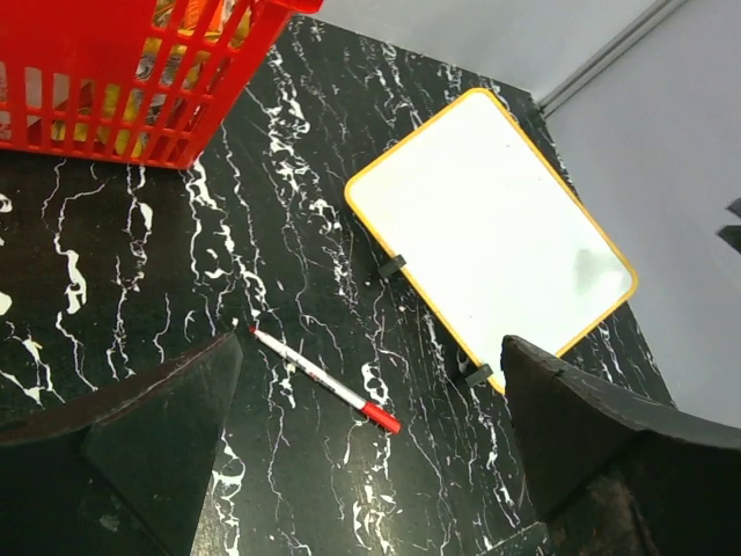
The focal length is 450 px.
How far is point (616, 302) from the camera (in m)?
0.51
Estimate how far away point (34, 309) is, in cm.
32.1
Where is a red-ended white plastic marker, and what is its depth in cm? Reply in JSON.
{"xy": [368, 408], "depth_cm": 42.3}
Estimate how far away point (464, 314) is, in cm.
49.7
